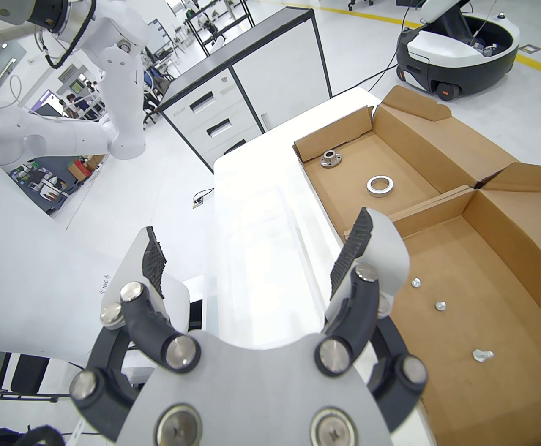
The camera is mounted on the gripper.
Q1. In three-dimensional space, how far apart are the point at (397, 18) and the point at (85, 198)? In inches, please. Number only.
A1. 215.5

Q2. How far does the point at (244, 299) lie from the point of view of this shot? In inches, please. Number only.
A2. 16.9

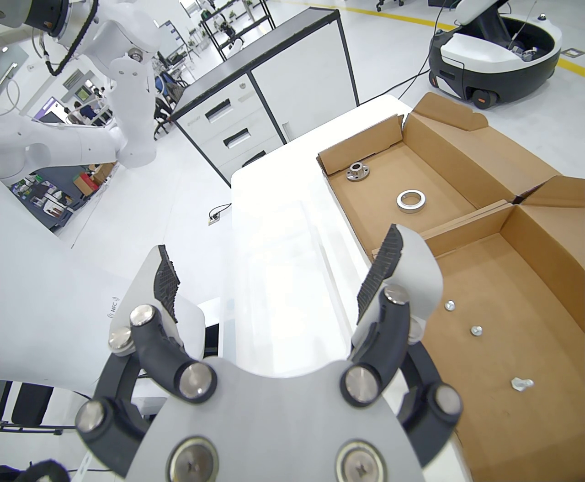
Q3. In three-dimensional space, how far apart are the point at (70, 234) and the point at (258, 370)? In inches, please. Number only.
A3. 178.8

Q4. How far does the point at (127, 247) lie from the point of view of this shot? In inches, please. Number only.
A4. 93.5

